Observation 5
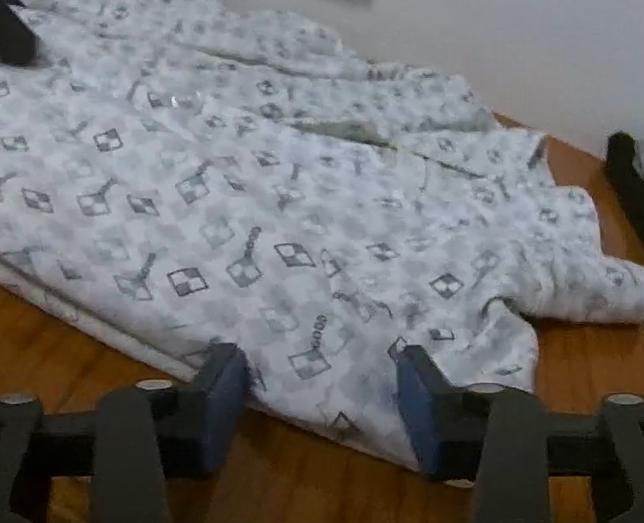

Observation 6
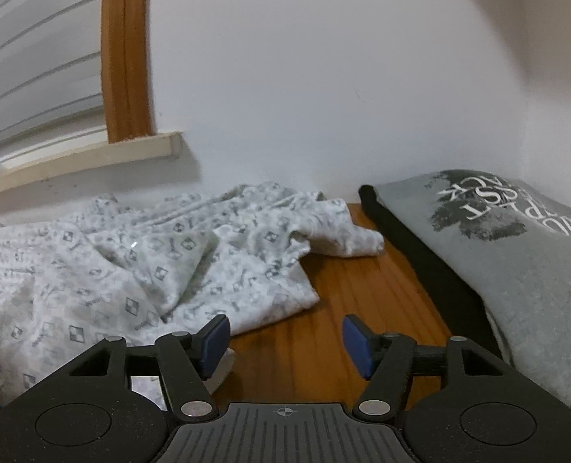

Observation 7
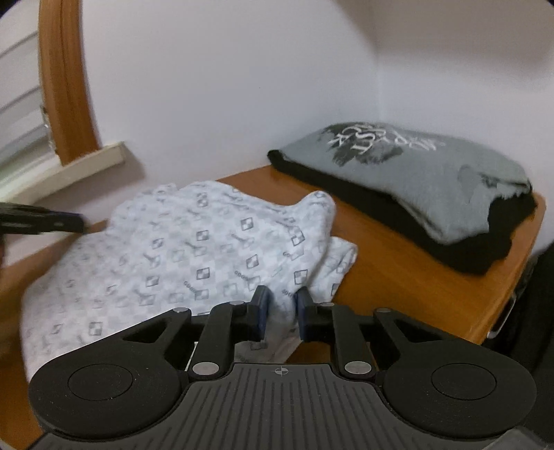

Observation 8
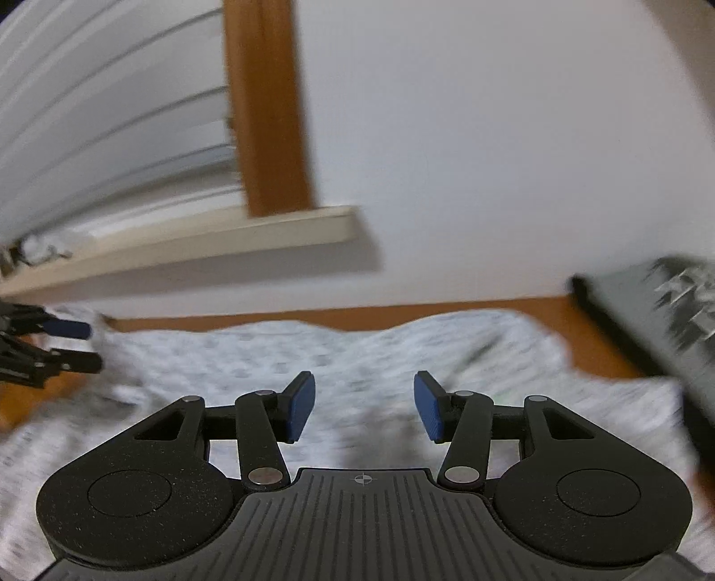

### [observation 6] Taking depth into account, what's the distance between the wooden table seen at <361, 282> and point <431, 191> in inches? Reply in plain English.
Measured in 3D, the distance from the wooden table seen at <361, 282> to point <431, 191> is 7.0 inches.

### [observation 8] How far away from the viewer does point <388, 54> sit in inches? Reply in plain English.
From the lens, point <388, 54> is about 9.9 inches away.

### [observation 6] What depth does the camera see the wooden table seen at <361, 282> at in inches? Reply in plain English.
From the look of it, the wooden table seen at <361, 282> is 9.6 inches from the camera.

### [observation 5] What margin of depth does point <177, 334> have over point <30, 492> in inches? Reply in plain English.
How much farther point <177, 334> is than point <30, 492> from the camera: 3.5 inches.

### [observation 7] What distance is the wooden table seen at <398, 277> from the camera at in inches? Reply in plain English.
Along the camera's viewing axis, the wooden table seen at <398, 277> is 7.7 inches out.

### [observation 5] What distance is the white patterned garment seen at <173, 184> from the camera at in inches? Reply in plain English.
The depth of the white patterned garment seen at <173, 184> is 8.2 inches.

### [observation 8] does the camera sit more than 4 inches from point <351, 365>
yes

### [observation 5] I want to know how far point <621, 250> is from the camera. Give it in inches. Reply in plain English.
The estimated depth of point <621, 250> from the camera is 13.1 inches.

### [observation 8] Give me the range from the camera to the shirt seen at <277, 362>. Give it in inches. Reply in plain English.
The depth at the shirt seen at <277, 362> is 10.7 inches.

